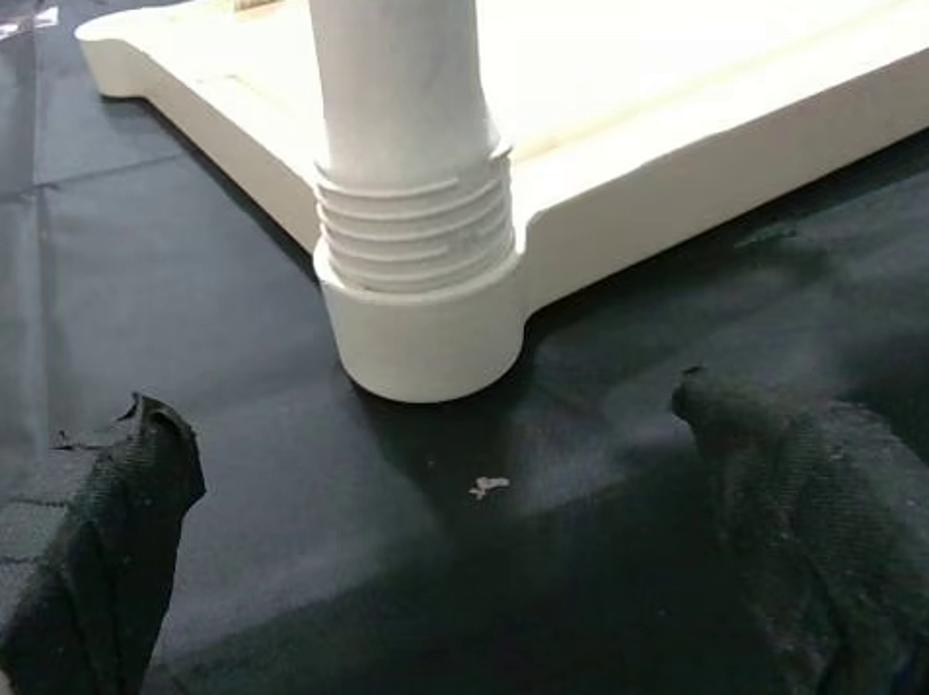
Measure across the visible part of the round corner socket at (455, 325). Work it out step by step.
Real span ~ 4.8 cm
Edges: (331, 320), (522, 328)
Span in the image = sqrt((522 - 331)**2 + (328 - 320)**2) = 191 px
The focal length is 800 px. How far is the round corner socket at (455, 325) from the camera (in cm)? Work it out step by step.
Distance = focal length * real span / span in the image = 800 * 4.8 / 191 = 20.1 cm
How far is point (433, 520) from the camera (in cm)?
17.4
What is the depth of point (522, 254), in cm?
19.2
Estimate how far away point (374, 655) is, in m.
0.16
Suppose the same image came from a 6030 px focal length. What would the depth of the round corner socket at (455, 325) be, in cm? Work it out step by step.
Distance = focal length * real span / span in the image = 6030 * 4.8 / 191 = 151.5 cm
